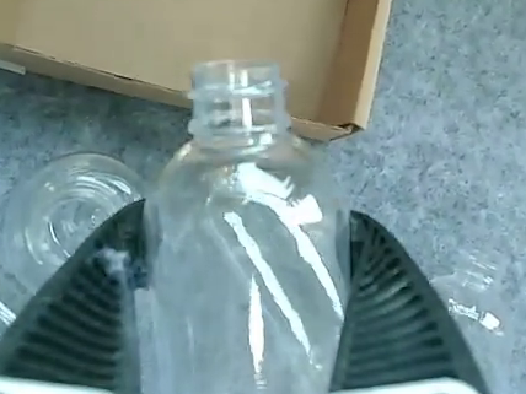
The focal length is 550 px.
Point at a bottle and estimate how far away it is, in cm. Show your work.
Position in the image: (247, 228)
Edge pixels: (149, 237), (348, 238)
Apparent span = √((348 - 149)² + (238 - 237)²) = 199 px
Actual span ≈ 4.0 cm
Depth = focal length · actual span / apparent span = 550 · 4.0 / 199 = 11.1 cm
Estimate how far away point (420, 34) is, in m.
0.267
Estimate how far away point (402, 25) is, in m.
0.266
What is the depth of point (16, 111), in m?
0.231
